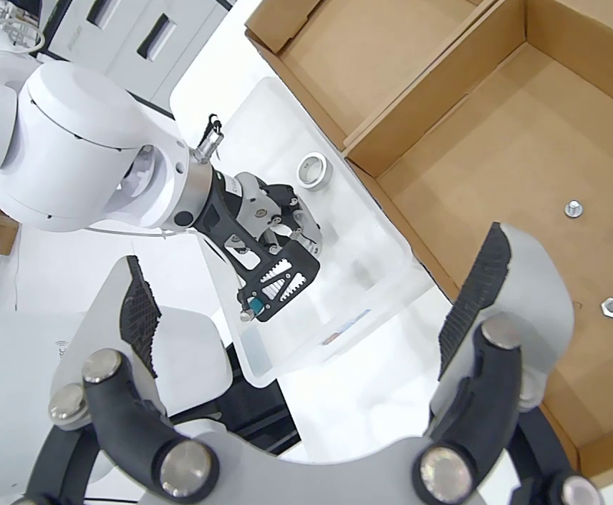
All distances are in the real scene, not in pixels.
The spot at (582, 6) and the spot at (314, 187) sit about 309 mm from each other.
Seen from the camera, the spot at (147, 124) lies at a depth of 244 mm.
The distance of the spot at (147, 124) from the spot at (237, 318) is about 208 mm.
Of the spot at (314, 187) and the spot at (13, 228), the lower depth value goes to the spot at (314, 187).
